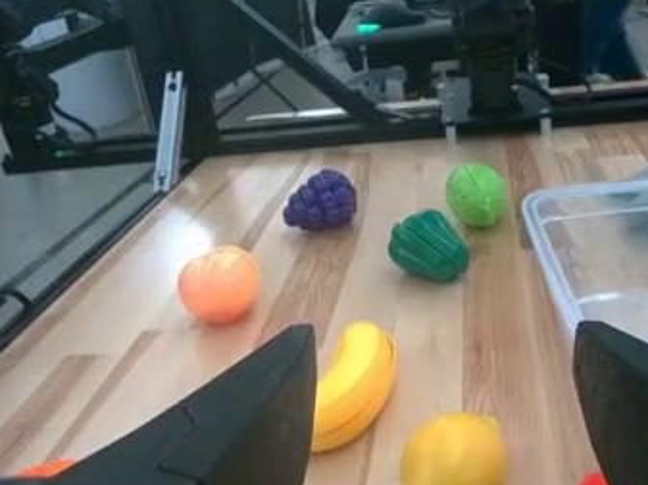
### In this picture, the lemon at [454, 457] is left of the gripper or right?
right

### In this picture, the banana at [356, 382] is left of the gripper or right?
left

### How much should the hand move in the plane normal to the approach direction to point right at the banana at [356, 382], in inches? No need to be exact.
left 1 / down 5

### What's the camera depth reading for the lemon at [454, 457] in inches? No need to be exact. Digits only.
10

